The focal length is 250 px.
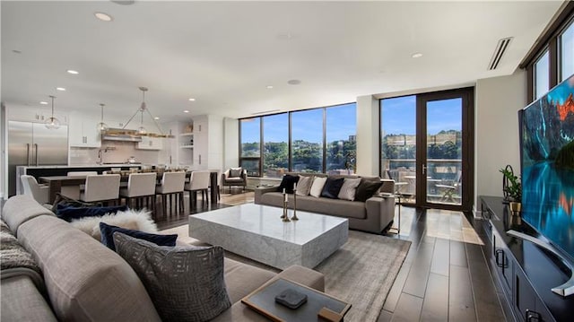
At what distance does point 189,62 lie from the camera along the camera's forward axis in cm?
368

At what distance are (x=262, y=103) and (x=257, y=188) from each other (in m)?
2.54

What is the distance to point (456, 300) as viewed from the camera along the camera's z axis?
1996mm

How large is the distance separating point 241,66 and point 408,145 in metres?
4.16

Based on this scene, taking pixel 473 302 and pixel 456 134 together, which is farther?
pixel 456 134

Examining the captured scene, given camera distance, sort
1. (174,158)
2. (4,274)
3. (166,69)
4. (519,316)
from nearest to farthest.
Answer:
(4,274) → (519,316) → (166,69) → (174,158)

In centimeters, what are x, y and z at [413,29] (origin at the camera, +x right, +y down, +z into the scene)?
(139, -145, 275)

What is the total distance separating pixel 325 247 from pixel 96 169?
7.47m

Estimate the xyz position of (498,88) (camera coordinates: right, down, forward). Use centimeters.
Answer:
(373, -128, 439)

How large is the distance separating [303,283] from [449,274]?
196 centimetres

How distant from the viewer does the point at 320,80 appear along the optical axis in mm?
4543

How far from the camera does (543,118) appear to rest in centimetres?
163

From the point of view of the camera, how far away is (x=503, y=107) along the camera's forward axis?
4367mm

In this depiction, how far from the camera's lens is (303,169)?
25.1 feet

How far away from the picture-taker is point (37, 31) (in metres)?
2.79

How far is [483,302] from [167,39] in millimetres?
4061

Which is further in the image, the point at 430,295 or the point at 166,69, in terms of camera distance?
the point at 166,69

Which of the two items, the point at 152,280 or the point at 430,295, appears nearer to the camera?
the point at 152,280

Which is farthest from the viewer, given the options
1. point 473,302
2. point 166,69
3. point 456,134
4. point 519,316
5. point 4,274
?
point 456,134

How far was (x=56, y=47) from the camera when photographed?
10.3 ft

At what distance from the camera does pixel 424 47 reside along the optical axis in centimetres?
323

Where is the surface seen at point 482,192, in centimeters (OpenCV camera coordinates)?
(356, 57, 454)

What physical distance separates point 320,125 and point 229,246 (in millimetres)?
5151
